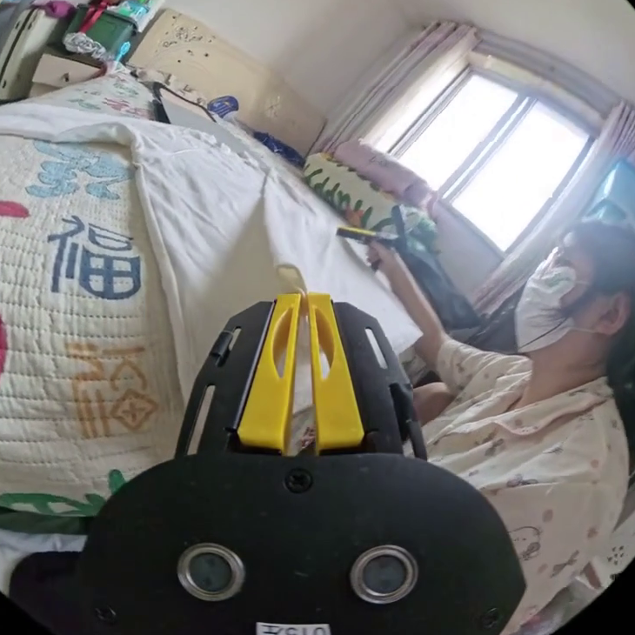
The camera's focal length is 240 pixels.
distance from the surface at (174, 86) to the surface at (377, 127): 2.16 m
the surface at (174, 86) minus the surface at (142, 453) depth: 1.12 m
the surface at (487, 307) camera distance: 1.58 m
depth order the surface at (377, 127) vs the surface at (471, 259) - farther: The surface at (377, 127)
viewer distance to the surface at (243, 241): 0.39 m
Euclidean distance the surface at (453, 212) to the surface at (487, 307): 0.99 m
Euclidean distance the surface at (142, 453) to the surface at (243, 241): 0.34 m
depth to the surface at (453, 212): 1.97 m
